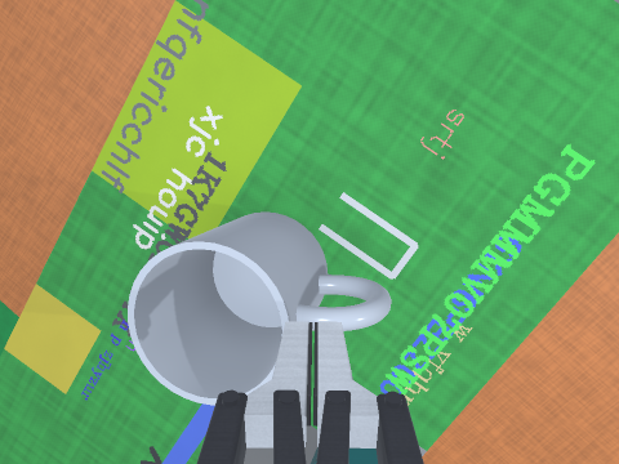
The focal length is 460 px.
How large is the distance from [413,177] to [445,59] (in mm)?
58

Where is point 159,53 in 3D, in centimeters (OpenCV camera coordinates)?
(-8.0, -9.6, 25.1)

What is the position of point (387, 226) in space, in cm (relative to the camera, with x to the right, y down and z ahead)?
(4.1, -0.3, 24.1)

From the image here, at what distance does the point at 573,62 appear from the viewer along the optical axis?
208mm

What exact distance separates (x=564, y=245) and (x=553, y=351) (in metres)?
0.057

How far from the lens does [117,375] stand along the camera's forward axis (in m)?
0.297

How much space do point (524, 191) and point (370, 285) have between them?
0.089 metres

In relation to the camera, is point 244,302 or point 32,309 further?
point 32,309

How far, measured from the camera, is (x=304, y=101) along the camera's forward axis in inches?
9.40

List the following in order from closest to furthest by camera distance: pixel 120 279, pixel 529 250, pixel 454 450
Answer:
pixel 529 250
pixel 454 450
pixel 120 279

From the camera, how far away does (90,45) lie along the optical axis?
261 millimetres

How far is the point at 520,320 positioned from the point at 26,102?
0.994ft

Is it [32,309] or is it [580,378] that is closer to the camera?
[580,378]

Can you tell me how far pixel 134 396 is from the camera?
297 mm

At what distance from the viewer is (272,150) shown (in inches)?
9.74

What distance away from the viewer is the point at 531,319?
23.3cm

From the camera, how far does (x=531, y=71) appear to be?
0.698 ft

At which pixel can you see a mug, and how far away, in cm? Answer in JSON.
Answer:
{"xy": [228, 308], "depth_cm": 26.6}
